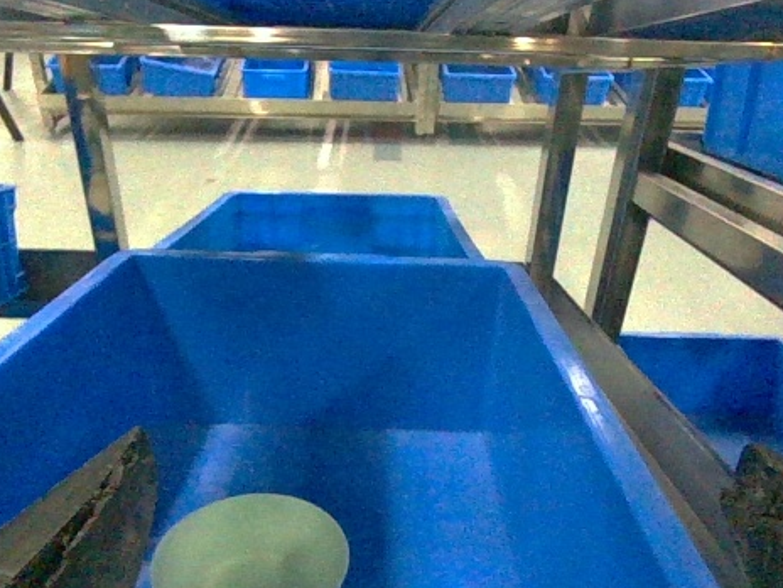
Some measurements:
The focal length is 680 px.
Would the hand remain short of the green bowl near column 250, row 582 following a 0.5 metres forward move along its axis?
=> no
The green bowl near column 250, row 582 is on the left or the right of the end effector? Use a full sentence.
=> From the hand's current position, the green bowl near column 250, row 582 is to the left.
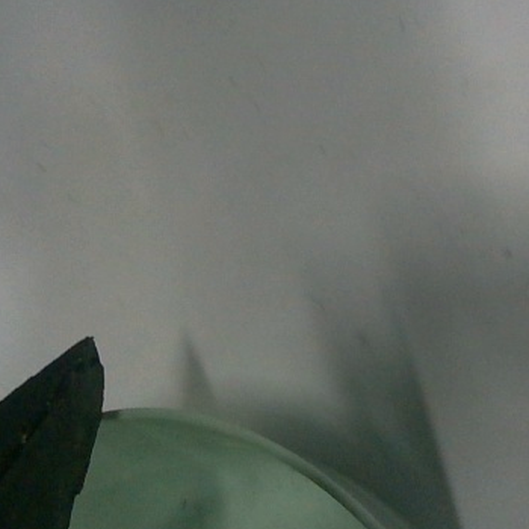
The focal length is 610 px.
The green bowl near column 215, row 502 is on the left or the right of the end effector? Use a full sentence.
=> From the hand's current position, the green bowl near column 215, row 502 is to the left.
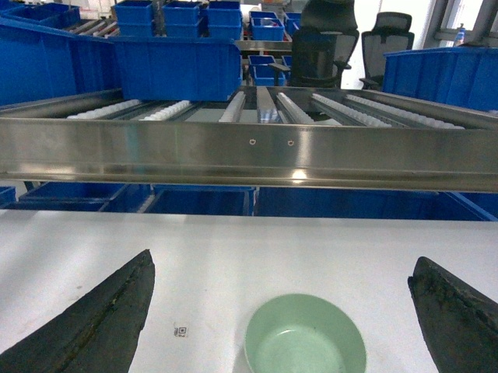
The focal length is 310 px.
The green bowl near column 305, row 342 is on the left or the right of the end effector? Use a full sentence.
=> From the hand's current position, the green bowl near column 305, row 342 is to the right.
